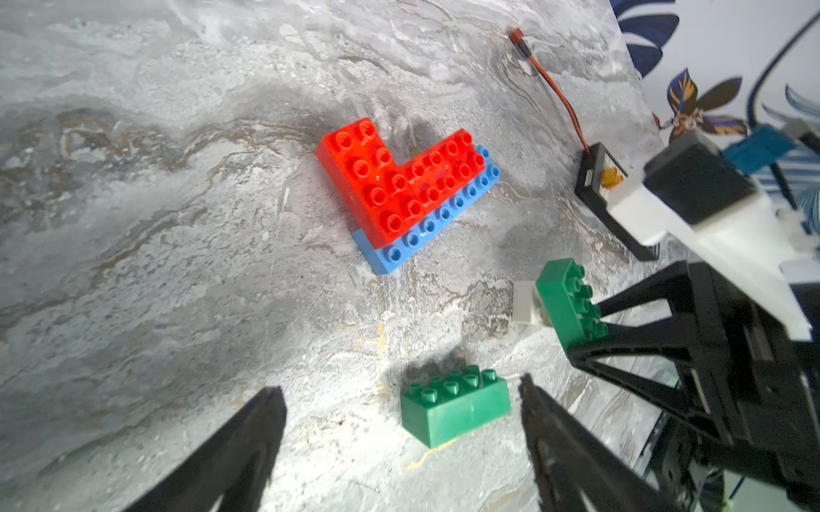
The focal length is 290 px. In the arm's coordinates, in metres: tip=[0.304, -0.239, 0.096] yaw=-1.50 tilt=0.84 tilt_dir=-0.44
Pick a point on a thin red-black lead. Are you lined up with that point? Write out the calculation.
Thin red-black lead: pixel (550, 84)
Where the gripper would land if it went straight down: (334, 367)
Error right in the image ≈ 0.223 m
Error up in the image ≈ 0.259 m
Image right, in the arm's axes = (cos(yaw), sin(yaw)) = (cos(-1.50), sin(-1.50)) = (0.071, -0.997)
Image up, in the arm's axes = (-sin(yaw), cos(yaw)) = (0.997, 0.071)
Move = error right · image right + error up · image up = 0.223 · (0.071, -0.997) + 0.259 · (0.997, 0.071) = (0.274, -0.204) m
New position = tip + move = (0.304, -0.239) + (0.274, -0.204) = (0.578, -0.443) m
Distance to move = √(0.274² + (-0.204)²) = 0.342 m
Lined up (within 0.02 m)? 0.342 ≥ 0.02, so no
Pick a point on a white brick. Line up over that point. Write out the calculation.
White brick: pixel (525, 301)
Where the gripper would land if it went straight down: (334, 367)
Error right in the image ≈ 0.149 m
Error up in the image ≈ 0.038 m
Image right, in the arm's axes = (cos(yaw), sin(yaw)) = (cos(-1.50), sin(-1.50)) = (0.071, -0.997)
Image up, in the arm's axes = (-sin(yaw), cos(yaw)) = (0.997, 0.071)
Move = error right · image right + error up · image up = 0.149 · (0.071, -0.997) + 0.038 · (0.997, 0.071) = (0.048, -0.146) m
New position = tip + move = (0.304, -0.239) + (0.048, -0.146) = (0.352, -0.385) m
Distance to move = √(0.048² + (-0.146)²) = 0.154 m
Lined up already (within 0.02 m)? 0.154 ≥ 0.02, so no
